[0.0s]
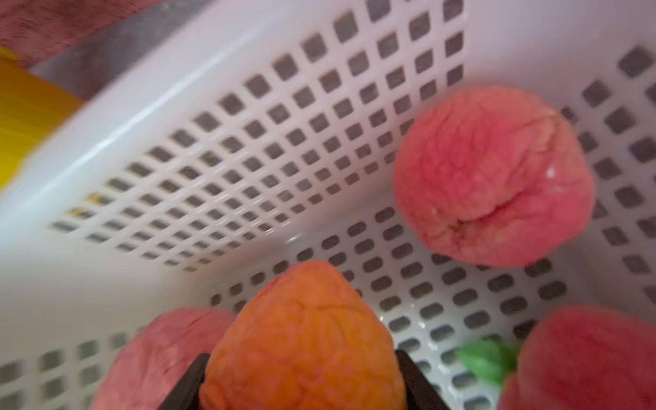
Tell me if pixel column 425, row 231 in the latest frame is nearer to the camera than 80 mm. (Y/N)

N

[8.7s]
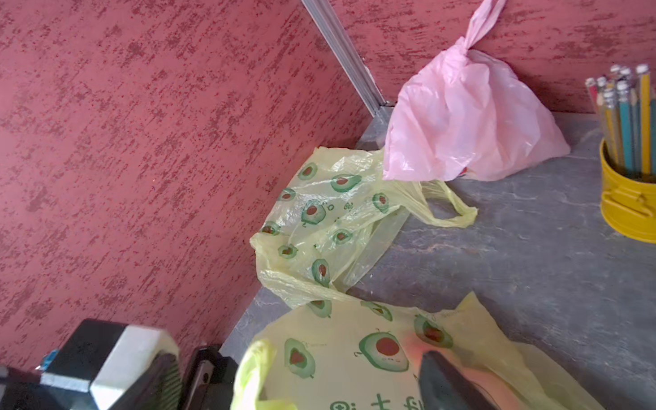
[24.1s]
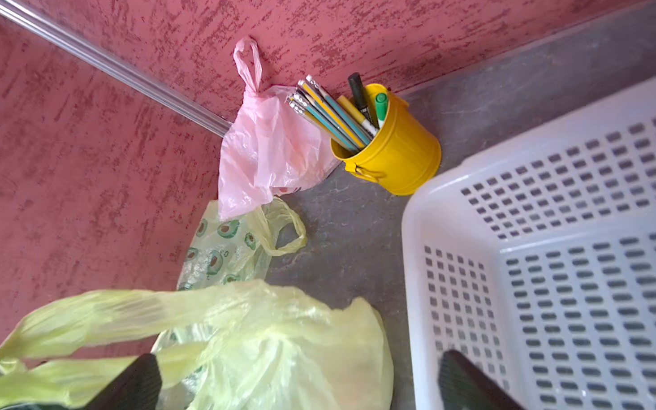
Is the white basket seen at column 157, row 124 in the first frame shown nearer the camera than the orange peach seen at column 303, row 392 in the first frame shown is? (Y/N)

N

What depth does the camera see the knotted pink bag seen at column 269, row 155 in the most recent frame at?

Its depth is about 481 mm.

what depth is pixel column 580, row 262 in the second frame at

That's 424 mm.

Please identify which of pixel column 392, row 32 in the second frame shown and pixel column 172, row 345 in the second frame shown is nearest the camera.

Pixel column 172, row 345 in the second frame shown is closer to the camera.

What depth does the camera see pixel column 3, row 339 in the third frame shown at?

The depth is 514 mm.

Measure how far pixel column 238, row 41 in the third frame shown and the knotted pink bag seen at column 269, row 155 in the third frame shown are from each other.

198 mm

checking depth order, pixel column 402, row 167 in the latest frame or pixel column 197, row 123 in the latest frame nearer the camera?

Pixel column 402, row 167 in the latest frame is closer to the camera.

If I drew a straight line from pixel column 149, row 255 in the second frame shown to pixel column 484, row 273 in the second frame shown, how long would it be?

Just about 597 mm.

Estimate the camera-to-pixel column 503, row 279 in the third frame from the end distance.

146 mm from the camera.

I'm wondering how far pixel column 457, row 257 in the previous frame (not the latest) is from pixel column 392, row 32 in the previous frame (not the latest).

approx 424 mm

